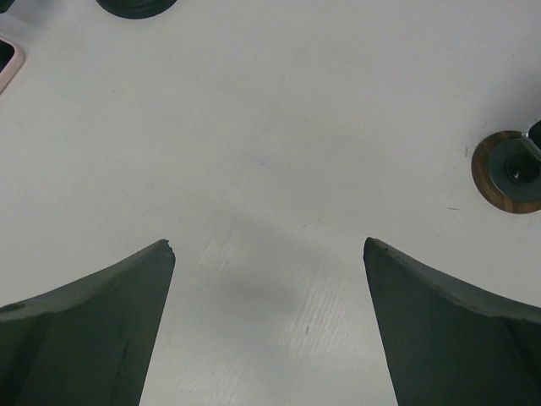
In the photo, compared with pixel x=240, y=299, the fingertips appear higher.
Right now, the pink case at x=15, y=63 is 38.8 cm from the gripper tips.
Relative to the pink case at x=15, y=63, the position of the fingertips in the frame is lower.
